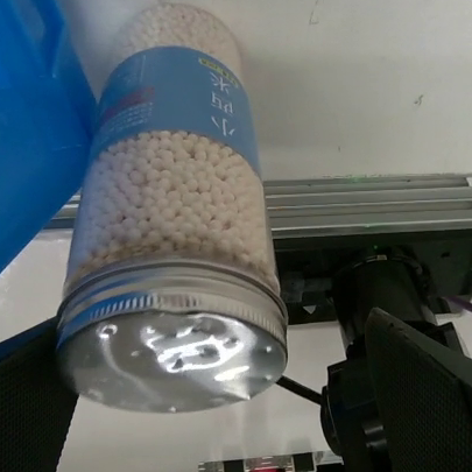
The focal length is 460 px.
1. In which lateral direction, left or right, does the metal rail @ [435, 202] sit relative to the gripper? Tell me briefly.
Right!
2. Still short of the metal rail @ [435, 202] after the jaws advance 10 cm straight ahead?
yes
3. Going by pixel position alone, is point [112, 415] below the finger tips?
Yes
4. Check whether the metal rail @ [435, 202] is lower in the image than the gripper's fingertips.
No
